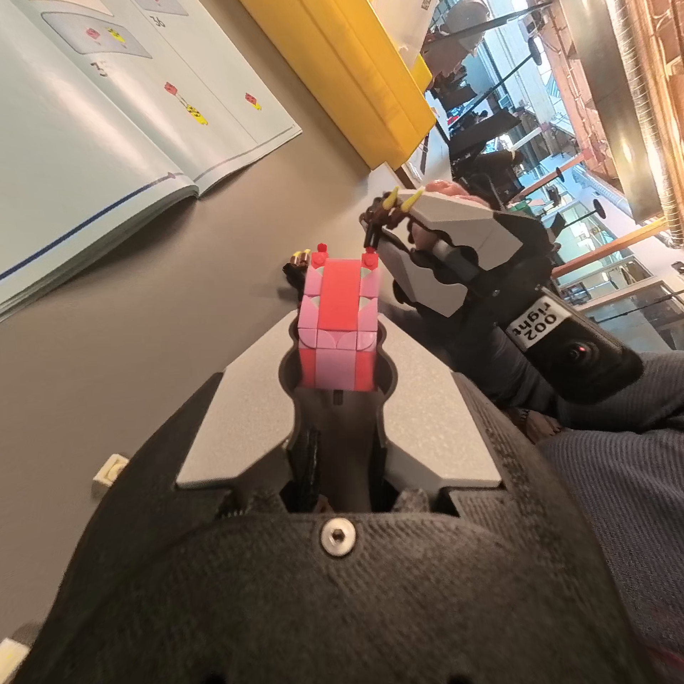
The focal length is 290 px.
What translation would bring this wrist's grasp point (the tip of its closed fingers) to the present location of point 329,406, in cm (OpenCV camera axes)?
(-0.8, 5.4, 2.0)

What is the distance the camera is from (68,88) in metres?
0.108

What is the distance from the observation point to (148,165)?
0.120 metres

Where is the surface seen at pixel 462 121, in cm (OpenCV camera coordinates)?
(172.1, -315.0, 409.6)

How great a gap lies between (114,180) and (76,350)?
0.214 ft

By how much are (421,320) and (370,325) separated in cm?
22.9

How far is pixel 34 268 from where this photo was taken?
0.091 meters

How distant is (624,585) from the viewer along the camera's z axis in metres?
0.194

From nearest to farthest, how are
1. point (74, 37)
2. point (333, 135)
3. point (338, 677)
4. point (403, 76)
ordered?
point (338, 677), point (74, 37), point (403, 76), point (333, 135)

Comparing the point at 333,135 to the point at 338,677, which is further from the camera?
the point at 333,135

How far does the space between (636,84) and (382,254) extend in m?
6.573

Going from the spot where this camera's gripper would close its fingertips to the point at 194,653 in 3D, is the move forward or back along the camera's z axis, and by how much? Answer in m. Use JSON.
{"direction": "back", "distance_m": 0.114}

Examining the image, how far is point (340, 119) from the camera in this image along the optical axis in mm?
373

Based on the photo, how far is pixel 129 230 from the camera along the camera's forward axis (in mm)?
116

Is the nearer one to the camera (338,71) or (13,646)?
(13,646)

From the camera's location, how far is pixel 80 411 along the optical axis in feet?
0.299

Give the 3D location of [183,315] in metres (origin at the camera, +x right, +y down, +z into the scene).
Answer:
(-0.071, -0.012, 0.128)

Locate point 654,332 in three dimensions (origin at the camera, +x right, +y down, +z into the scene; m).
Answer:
(4.593, -0.144, 4.211)

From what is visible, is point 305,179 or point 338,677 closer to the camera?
point 338,677

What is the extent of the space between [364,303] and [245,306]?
0.238 ft

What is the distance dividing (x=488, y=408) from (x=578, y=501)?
252mm

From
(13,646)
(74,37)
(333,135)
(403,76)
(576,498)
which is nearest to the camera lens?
(13,646)

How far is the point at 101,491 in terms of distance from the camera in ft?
0.287

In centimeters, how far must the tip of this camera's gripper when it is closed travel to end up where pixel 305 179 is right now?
17.7

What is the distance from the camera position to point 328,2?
29.0 centimetres

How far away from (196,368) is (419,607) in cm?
11.3

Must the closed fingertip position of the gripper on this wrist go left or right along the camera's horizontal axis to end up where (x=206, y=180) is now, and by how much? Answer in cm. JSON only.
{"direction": "left", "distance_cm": 7.7}
